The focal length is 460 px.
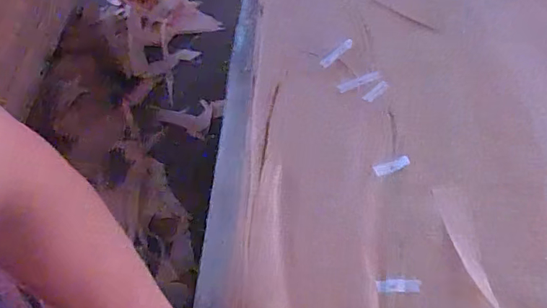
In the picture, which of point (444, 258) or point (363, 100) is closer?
point (444, 258)

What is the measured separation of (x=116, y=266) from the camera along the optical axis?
36.6 cm

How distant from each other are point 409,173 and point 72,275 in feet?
1.25

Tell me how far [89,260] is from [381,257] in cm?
31.3

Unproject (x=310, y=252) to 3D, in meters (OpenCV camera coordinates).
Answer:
(0.044, 0.115, 0.535)

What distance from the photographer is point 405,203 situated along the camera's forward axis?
0.53 meters

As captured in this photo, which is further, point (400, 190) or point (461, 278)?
point (400, 190)

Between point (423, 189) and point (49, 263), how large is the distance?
1.299ft

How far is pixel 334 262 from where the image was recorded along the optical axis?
52.7cm

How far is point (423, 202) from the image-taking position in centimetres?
53.0

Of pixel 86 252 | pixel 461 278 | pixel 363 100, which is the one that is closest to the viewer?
pixel 86 252

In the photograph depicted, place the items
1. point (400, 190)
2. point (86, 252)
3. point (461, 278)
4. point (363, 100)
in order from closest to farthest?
point (86, 252) < point (461, 278) < point (400, 190) < point (363, 100)

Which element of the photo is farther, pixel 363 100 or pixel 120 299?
pixel 363 100

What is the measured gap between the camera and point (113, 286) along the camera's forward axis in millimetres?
360

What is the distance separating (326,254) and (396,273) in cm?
8.0

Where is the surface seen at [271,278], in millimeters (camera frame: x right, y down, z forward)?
(-2, 142, 530)

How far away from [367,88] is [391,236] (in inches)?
8.15

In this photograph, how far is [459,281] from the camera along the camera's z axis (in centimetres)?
48.7

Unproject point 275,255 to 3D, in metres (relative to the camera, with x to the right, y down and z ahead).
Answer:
(0.003, 0.119, 0.539)

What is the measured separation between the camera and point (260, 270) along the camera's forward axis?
53.4 centimetres

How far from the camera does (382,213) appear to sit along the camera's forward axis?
1.752ft

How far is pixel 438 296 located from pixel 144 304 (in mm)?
302

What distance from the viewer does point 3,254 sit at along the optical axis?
0.32 metres
